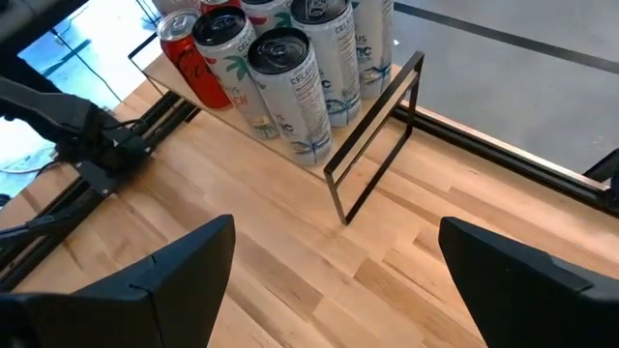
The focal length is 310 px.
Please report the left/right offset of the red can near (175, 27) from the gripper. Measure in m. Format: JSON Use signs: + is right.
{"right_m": -0.174}
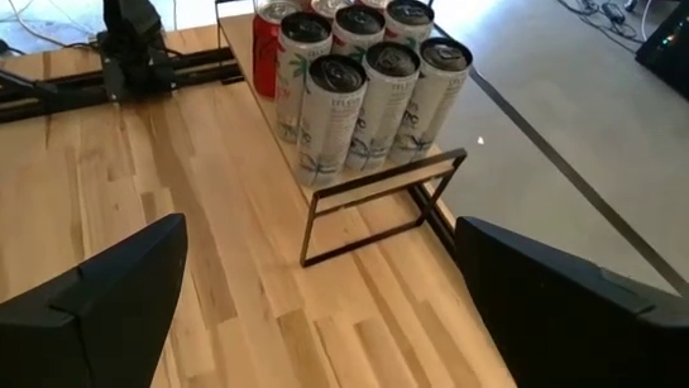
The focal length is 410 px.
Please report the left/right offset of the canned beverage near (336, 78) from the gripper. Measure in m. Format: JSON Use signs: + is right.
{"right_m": 0.030}
